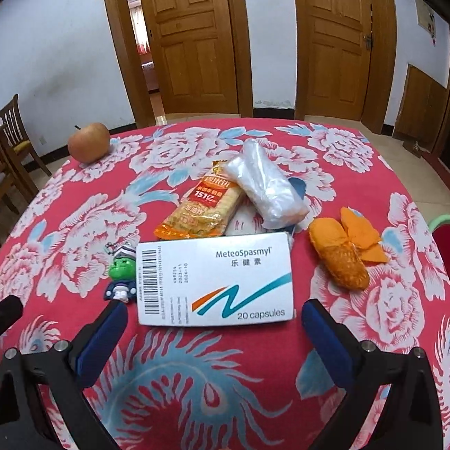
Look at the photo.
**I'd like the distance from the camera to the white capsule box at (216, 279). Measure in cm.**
11.2

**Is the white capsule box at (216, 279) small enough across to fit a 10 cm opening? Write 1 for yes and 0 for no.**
1

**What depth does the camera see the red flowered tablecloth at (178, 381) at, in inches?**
4.1

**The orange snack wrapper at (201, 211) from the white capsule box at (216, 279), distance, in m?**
0.063

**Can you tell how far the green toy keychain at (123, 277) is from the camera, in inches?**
5.3

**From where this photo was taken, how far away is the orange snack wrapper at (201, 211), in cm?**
15.7

